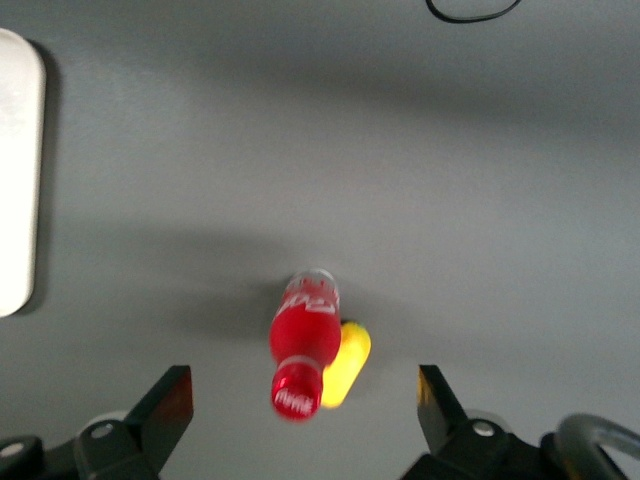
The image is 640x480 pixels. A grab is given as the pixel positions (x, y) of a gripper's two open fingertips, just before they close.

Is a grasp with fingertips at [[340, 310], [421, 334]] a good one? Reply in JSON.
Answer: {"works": false, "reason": "misses"}

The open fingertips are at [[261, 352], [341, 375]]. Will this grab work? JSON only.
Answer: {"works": true}

